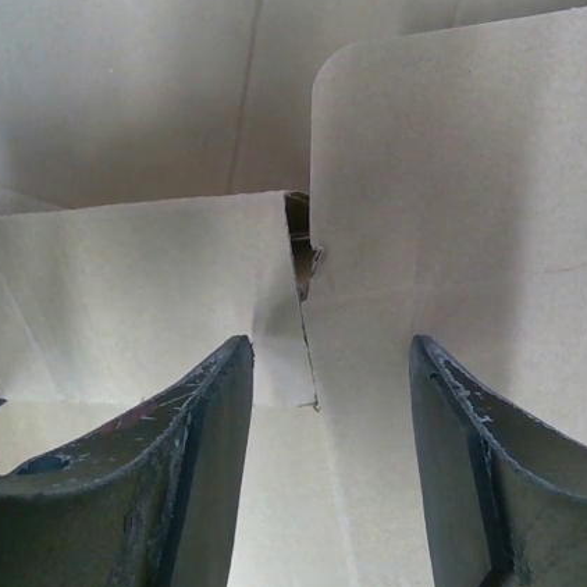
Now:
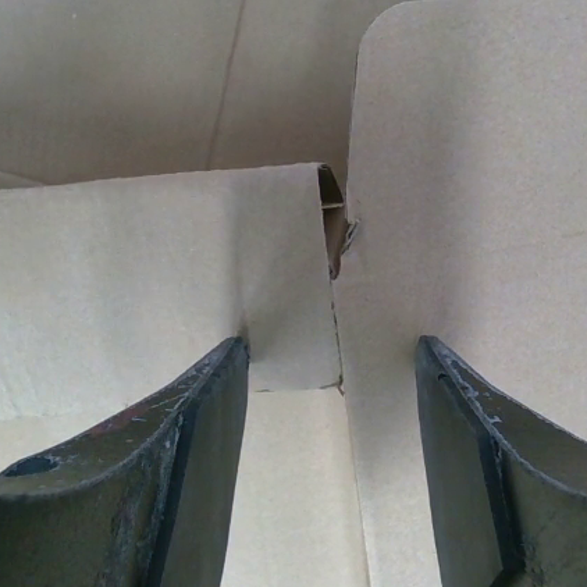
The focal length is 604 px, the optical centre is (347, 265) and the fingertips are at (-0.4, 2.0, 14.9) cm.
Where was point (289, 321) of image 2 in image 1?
[266, 337]
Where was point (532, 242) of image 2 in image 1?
[509, 276]
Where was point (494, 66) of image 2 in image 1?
[451, 100]
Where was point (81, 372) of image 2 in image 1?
[104, 370]
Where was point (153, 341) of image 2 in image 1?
[155, 348]
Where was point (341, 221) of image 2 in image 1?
[308, 248]
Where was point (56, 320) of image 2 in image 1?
[80, 324]
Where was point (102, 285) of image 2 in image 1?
[111, 296]
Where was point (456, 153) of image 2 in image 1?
[419, 186]
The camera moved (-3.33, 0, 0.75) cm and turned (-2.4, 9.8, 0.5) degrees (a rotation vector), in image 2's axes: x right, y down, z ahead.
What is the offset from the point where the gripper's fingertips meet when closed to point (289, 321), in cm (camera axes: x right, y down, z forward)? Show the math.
In image 1: (266, 337)
Lens distortion: small
With the camera's turn undone = (266, 337) rotated by (2.4, -9.8, -0.5) degrees = (158, 315)
Shift in x = 158 - 289 = -131 px
Pixels from centre = 158 - 347 = -189 px
Depth = (focal length * move right - pixels from centre * move ahead) / shift = (604 * (-3.33) - (-189) * 0.75) / (-131) = (-2011.32 - (-141.75)) / (-131) = -1869.57 / (-131) = 14.3 cm
Right of the camera = (x - centre x) * depth / focal length = (289 - 347) * 14.3 / 604 = -1.4 cm
Down from the camera = (y - centre y) * depth / focal length = (321 - 265) * 14.3 / 604 = 1.3 cm
From the fingertips = (right, down, depth) - fingertips = (-1.4, 1.3, 14.3) - (-0.4, 2.0, 14.9) = (-1.0, -0.7, -0.6) cm
Would closing now pinch that exact spot? yes
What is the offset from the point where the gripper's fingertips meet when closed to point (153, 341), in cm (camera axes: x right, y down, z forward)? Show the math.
In image 1: (155, 348)
Lens distortion: small
With the camera's turn undone = (155, 348) rotated by (2.4, -9.8, -0.5) degrees = (36, 330)
Shift in x = 36 - 153 = -117 px
Pixels from centre = 36 - 347 = -311 px
Depth = (focal length * move right - pixels from centre * move ahead) / shift = (604 * (-3.33) - (-311) * 0.75) / (-117) = (-2011.32 - (-233.25)) / (-117) = -1778.07 / (-117) = 15.2 cm
Right of the camera = (x - centre x) * depth / focal length = (153 - 347) * 15.2 / 604 = -4.9 cm
Down from the camera = (y - centre y) * depth / focal length = (341 - 265) * 15.2 / 604 = 1.9 cm
From the fingertips = (right, down, depth) - fingertips = (-4.9, 1.9, 15.2) - (-0.4, 2.0, 14.9) = (-4.5, -0.1, 0.3) cm
Would closing now pinch that exact spot? maybe
